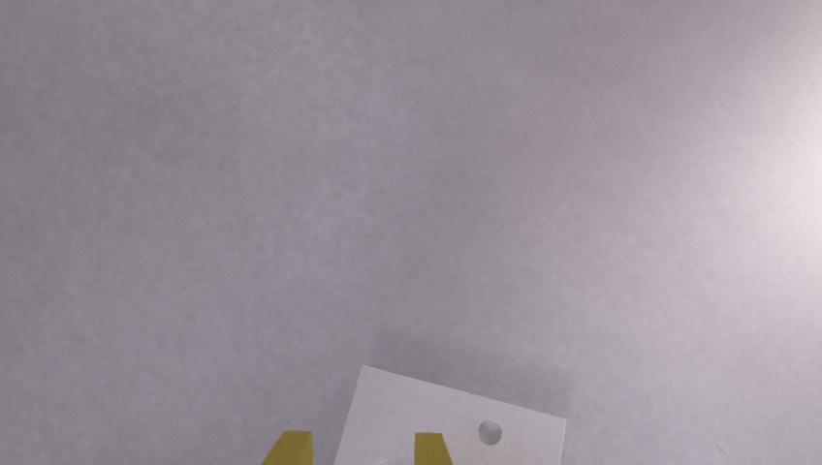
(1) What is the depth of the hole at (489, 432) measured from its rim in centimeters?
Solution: 0.4
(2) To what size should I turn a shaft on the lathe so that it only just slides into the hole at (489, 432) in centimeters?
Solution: 1.0
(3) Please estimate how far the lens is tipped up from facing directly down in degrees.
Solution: 24
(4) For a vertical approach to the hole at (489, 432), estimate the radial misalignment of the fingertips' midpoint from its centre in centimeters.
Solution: 2.7
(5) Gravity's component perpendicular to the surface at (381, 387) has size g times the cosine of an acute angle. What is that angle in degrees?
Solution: 0
